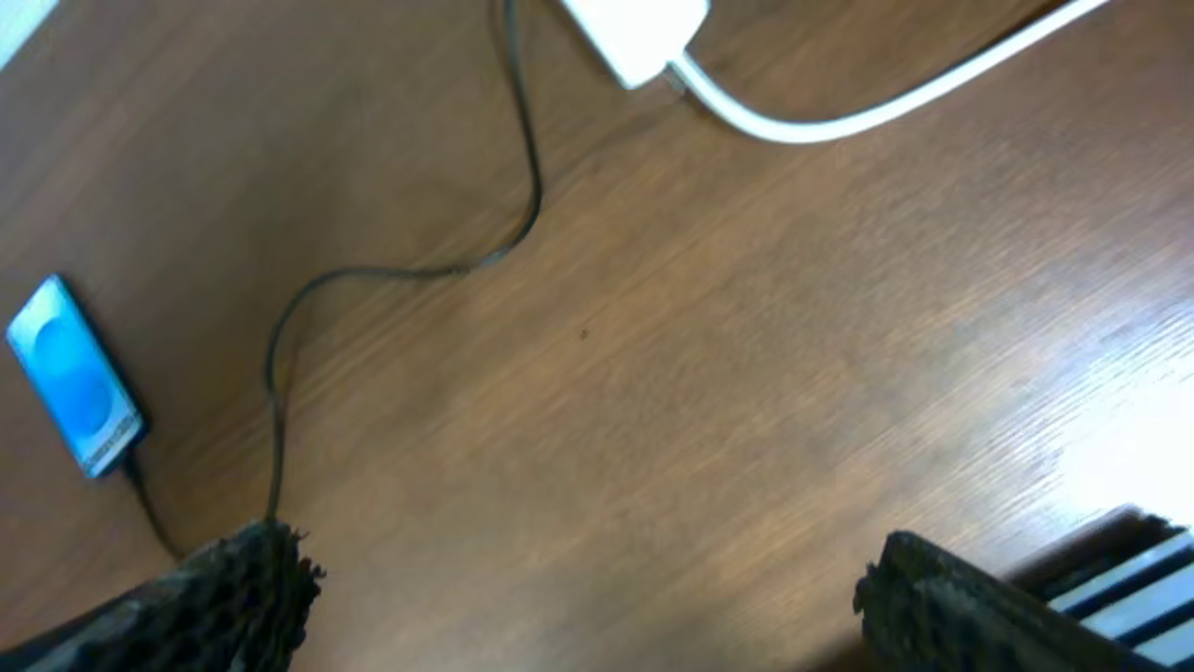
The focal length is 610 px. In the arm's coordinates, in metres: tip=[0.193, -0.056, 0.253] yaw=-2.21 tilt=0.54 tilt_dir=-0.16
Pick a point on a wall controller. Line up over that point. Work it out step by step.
Wall controller: at (640, 30)
Spot straight below the gripper: (714, 416)
Error right in the image ≈ -0.038 m
Error up in the image ≈ 0.219 m
Image right, in the arm's axes = (cos(yaw), sin(yaw)) = (cos(-2.21), sin(-2.21)) = (-0.597, -0.803)
Image up, in the arm's axes = (-sin(yaw), cos(yaw)) = (0.803, -0.597)
Move = error right * image right + error up * image up = -0.038 * (-0.597, -0.803) + 0.219 * (0.803, -0.597) = (0.199, -0.100) m
New position = tip + move = (0.193, -0.056) + (0.199, -0.100) = (0.392, -0.156) m
Length of the move = sqrt(0.199^2 + (-0.100)^2) = 0.223 m
Lined up before moving (within 0.02 m)? 0.223 >= 0.02, so no
